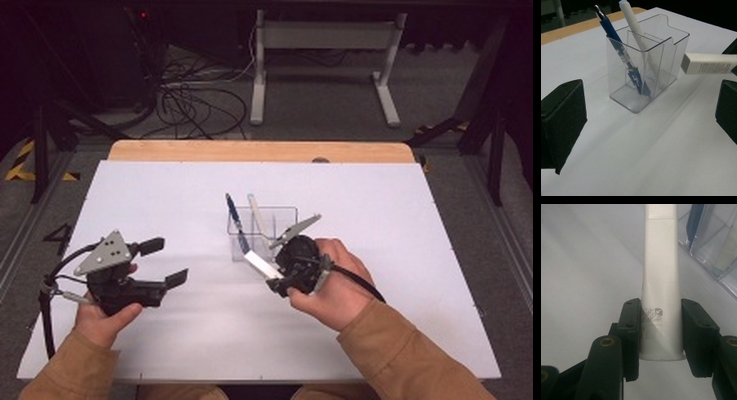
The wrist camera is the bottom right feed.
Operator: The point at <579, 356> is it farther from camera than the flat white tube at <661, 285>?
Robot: Yes
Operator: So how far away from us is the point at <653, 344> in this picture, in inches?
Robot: Approx. 3.2 in
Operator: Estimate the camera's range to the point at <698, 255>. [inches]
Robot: Approx. 7.2 in
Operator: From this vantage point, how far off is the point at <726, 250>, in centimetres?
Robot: Approx. 14.1 cm
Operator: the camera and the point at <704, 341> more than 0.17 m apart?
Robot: No
